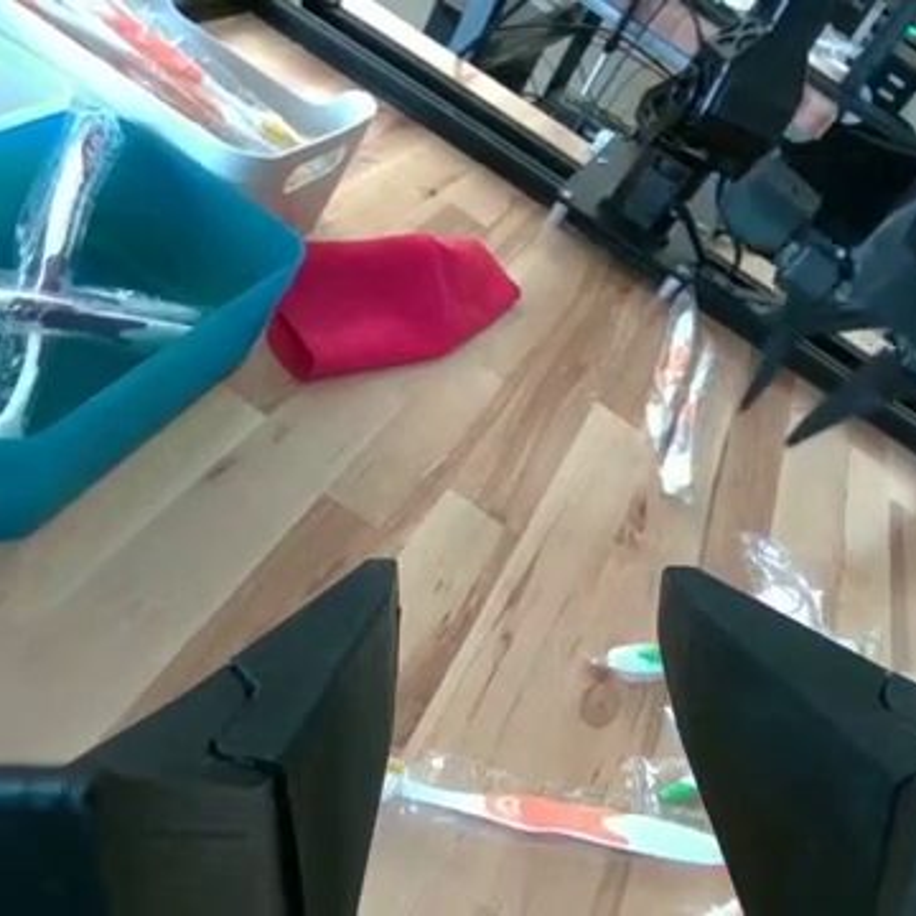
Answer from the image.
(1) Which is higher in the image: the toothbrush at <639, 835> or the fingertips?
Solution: the fingertips
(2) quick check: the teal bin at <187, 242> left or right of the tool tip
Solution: left
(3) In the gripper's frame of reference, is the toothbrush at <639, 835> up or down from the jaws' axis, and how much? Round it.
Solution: down by 8 in
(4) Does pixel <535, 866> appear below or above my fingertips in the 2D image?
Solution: below
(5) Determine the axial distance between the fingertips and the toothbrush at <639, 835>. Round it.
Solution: 6 in
